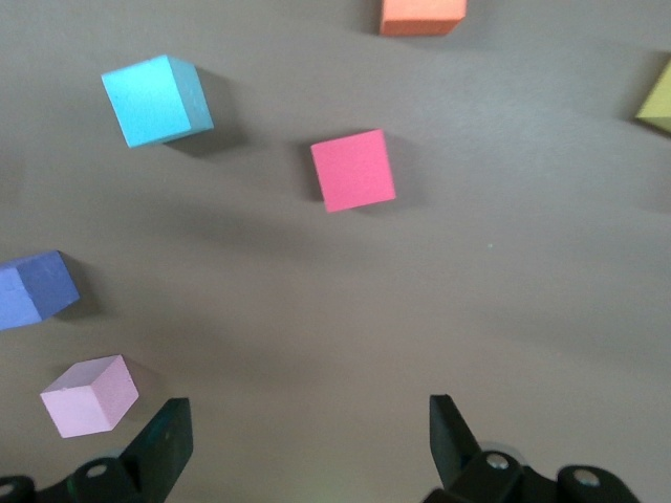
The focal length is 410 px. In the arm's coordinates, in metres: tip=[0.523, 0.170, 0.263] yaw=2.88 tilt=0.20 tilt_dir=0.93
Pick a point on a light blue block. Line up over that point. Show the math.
Light blue block: pixel (157, 99)
Where the gripper would land: (344, 233)
Gap right in the picture: about -0.149 m
Gap up in the picture: about 0.129 m
Picture right, in the arm's axes = (cos(yaw), sin(yaw)) = (cos(2.88), sin(2.88)) = (-0.966, 0.259)
Picture up, in the arm's axes = (-sin(yaw), cos(yaw)) = (-0.259, -0.966)
Move = gap right * picture right + gap up * picture up = -0.149 * (-0.966, 0.259) + 0.129 * (-0.259, -0.966) = (0.111, -0.163) m
Target = tip + move = (0.523, 0.170) + (0.111, -0.163) = (0.634, 0.007) m
Length of the move = sqrt(0.111^2 + (-0.163)^2) = 0.197 m
Lined up already (within 0.02 m)? 0.197 >= 0.02, so no
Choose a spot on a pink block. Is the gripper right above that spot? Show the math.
Pink block: pixel (89, 398)
Where the gripper would land: (344, 233)
Gap right in the picture: about -0.265 m
Gap up in the picture: about -0.163 m
Picture right, in the arm's axes = (cos(yaw), sin(yaw)) = (cos(2.88), sin(2.88)) = (-0.966, 0.259)
Picture up, in the arm's axes = (-sin(yaw), cos(yaw)) = (-0.259, -0.966)
Move = gap right * picture right + gap up * picture up = -0.265 * (-0.966, 0.259) + (-0.163) * (-0.259, -0.966) = (0.298, 0.089) m
Target = tip + move = (0.523, 0.170) + (0.298, 0.089) = (0.821, 0.259) m
Length of the move = sqrt(0.298^2 + 0.089^2) = 0.311 m
Lined up (within 0.02 m)? 0.311 >= 0.02, so no
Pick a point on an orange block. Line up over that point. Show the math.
Orange block: pixel (406, 18)
Where the gripper would land: (344, 233)
Gap right in the picture: about 0.050 m
Gap up in the picture: about 0.183 m
Picture right, in the arm's axes = (cos(yaw), sin(yaw)) = (cos(2.88), sin(2.88)) = (-0.966, 0.259)
Picture up, in the arm's axes = (-sin(yaw), cos(yaw)) = (-0.259, -0.966)
Move = gap right * picture right + gap up * picture up = 0.050 * (-0.966, 0.259) + 0.183 * (-0.259, -0.966) = (-0.096, -0.164) m
Target = tip + move = (0.523, 0.170) + (-0.096, -0.164) = (0.427, 0.006) m
Length of the move = sqrt((-0.096)^2 + (-0.164)^2) = 0.190 m
Lined up already (within 0.02 m)? 0.190 >= 0.02, so no
